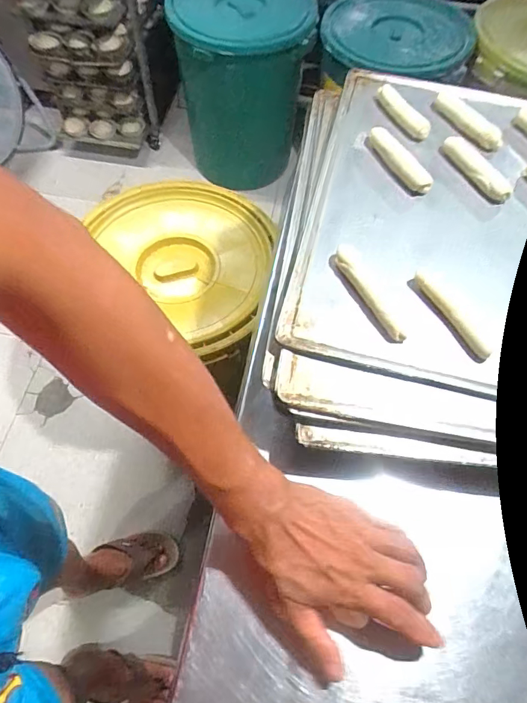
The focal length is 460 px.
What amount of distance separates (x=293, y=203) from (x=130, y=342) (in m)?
0.345

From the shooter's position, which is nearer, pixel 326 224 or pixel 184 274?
pixel 326 224

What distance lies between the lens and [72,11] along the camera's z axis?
139.2 centimetres

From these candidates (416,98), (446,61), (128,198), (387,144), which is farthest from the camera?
(446,61)

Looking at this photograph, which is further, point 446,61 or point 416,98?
point 446,61

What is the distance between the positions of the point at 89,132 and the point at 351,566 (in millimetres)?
1834

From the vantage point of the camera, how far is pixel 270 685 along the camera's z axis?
348 millimetres

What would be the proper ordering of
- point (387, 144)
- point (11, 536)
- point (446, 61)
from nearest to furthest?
point (11, 536) → point (387, 144) → point (446, 61)

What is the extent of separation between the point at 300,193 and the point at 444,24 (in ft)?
4.111

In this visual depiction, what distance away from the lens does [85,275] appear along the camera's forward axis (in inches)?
10.04

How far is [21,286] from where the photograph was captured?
0.223m

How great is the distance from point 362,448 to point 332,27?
152.9 centimetres

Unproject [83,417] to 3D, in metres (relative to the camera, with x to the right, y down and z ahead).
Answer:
(-0.504, 0.185, 1.281)

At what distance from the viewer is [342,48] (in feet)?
4.341

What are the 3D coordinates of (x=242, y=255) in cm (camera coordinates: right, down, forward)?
(-4.3, -19.4, 92.0)

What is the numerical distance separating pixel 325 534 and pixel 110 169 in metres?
1.815

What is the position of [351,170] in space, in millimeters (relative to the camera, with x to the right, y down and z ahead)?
(104, -214, 540)

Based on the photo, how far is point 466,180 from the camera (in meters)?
0.552

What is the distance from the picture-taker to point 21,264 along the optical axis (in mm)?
219

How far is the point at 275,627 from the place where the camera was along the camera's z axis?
0.367m

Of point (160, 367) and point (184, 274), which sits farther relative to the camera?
point (184, 274)

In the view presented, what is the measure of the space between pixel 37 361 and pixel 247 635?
48.30 inches

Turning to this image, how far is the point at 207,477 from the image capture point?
1.049 ft
